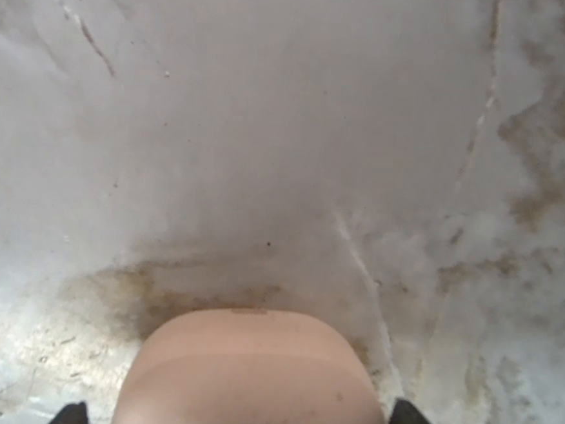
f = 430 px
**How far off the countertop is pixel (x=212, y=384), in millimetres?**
Relative to the countertop, the height of pixel (x=212, y=384) is 27 mm.

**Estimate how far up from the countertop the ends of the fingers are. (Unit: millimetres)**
To bring its tips level with the countertop, the hand must descend 21 mm.

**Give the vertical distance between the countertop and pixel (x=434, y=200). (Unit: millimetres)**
Relative to the countertop, the height of pixel (x=434, y=200) is 0 mm.

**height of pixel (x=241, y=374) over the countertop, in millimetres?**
Measured up from the countertop, pixel (x=241, y=374) is at 26 mm.

